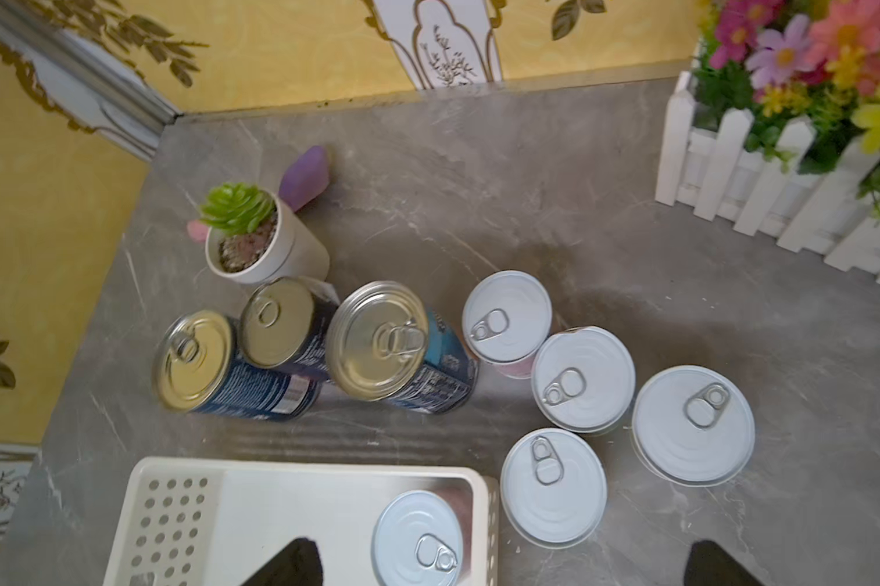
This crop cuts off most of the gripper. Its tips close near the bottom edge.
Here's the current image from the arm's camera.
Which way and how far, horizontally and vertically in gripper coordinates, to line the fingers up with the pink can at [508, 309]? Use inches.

0.4 in to the right and 1.5 in down.

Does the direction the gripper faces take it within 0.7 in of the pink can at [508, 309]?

No.

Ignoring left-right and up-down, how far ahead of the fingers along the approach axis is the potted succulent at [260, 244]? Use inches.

12.8 in.

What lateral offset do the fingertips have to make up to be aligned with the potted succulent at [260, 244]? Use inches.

9.3 in to the left.

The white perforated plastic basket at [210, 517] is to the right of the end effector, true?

No.

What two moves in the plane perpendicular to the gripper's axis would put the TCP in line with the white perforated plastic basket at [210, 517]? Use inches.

11.8 in to the left and 9.9 in down.

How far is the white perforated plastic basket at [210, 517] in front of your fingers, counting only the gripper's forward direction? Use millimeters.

222 mm.

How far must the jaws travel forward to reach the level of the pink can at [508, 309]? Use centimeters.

23.8 cm.

